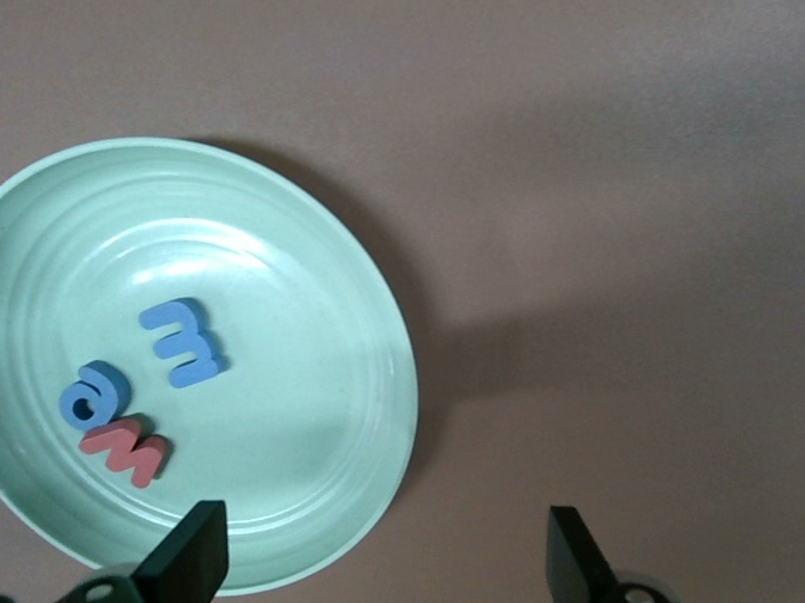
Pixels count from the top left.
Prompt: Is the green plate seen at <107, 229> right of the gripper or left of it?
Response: left

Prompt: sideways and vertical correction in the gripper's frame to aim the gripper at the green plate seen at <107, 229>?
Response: left 121 millimeters and up 97 millimeters

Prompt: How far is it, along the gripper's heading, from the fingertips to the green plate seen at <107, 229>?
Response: approximately 69 millimeters

